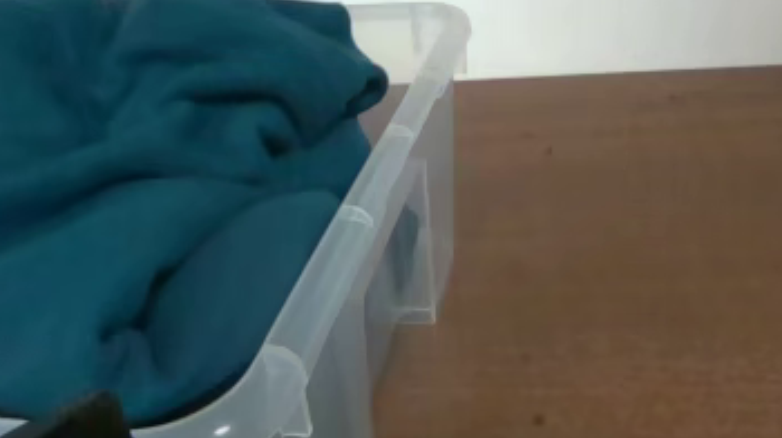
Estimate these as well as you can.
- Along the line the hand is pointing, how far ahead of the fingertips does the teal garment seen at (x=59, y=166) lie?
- Approx. 12.7cm.
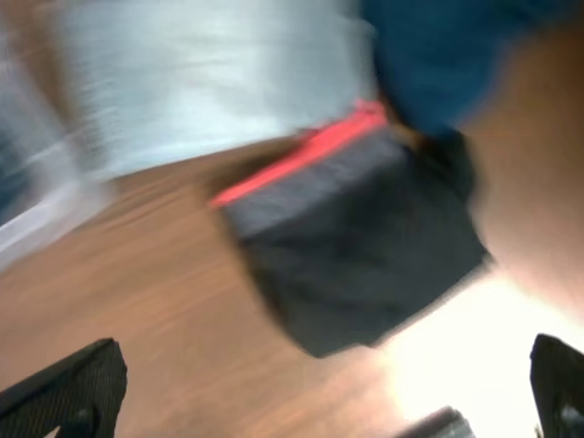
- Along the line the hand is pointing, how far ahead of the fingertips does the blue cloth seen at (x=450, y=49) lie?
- Approx. 35.9cm.
